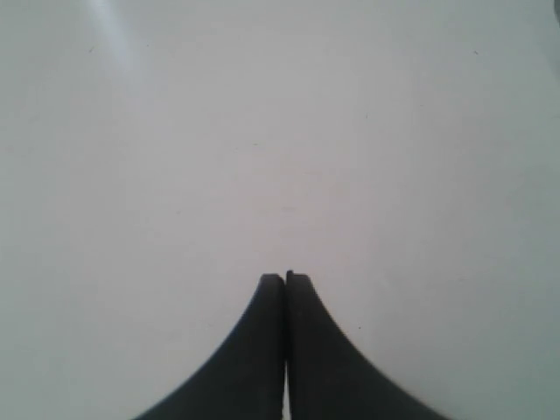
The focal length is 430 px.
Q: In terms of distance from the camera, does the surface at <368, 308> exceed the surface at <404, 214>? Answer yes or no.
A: No.
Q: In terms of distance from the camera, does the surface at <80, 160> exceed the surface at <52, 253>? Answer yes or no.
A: Yes.
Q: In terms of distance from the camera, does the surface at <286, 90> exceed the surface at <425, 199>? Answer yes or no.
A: Yes.
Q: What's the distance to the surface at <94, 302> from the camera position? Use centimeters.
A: 24.1 cm.
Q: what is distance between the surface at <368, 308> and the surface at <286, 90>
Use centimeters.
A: 20.0 cm.
